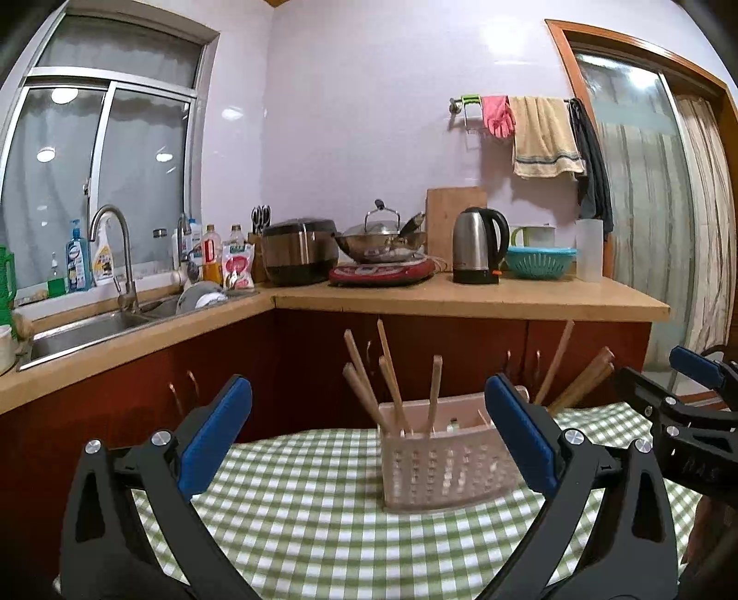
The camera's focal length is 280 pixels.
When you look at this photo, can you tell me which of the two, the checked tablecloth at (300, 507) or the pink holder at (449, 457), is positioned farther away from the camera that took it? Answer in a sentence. Ranking the checked tablecloth at (300, 507) and the pink holder at (449, 457) by depth, the farther comes out as the checked tablecloth.
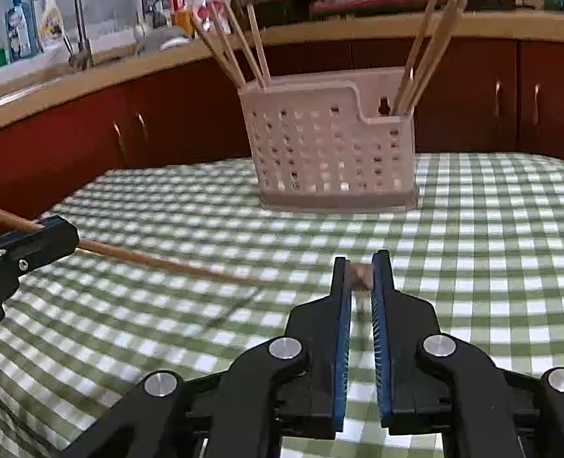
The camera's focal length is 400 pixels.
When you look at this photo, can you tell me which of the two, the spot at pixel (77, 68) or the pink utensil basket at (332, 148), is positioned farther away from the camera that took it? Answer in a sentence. Ranking the spot at pixel (77, 68) and the pink utensil basket at (332, 148) by depth, the farther comes out as the spot at pixel (77, 68).
